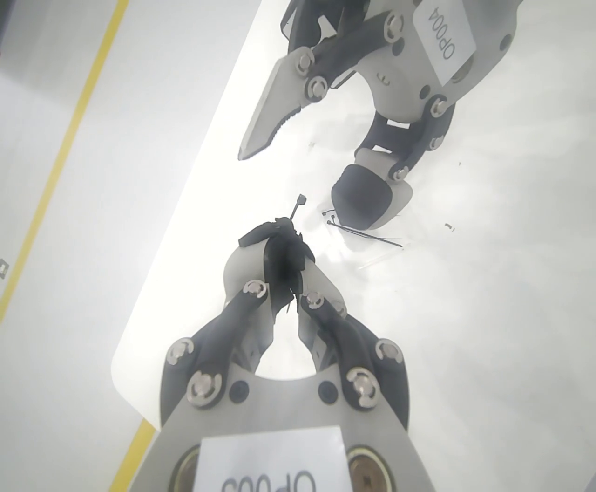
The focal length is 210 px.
* **the surface at (69, 261) vs the surface at (441, 271) nearer:** The surface at (441, 271)
* **the surface at (49, 384) vs the surface at (377, 328) nearer:** The surface at (377, 328)
* **the surface at (403, 75) vs the surface at (396, 244) nearer:** The surface at (403, 75)
* **the surface at (63, 441) camera depth:** 133 cm
* **the surface at (69, 261)–the surface at (377, 328) distance:** 196 cm
* **the surface at (63, 441) / the surface at (49, 384) distance:** 37 cm
